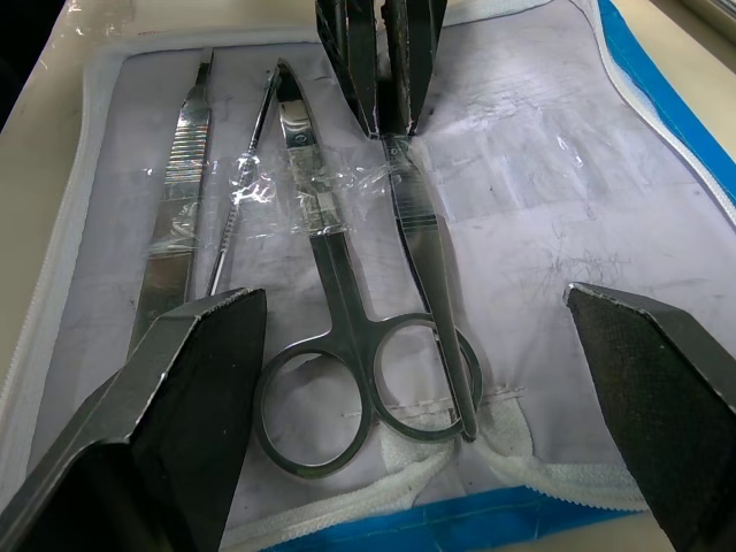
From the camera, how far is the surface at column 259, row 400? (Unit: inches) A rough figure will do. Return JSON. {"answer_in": 4}
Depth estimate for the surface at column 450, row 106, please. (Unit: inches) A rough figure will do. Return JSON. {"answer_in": 6}
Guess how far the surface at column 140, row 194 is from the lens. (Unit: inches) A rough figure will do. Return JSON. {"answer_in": 5}
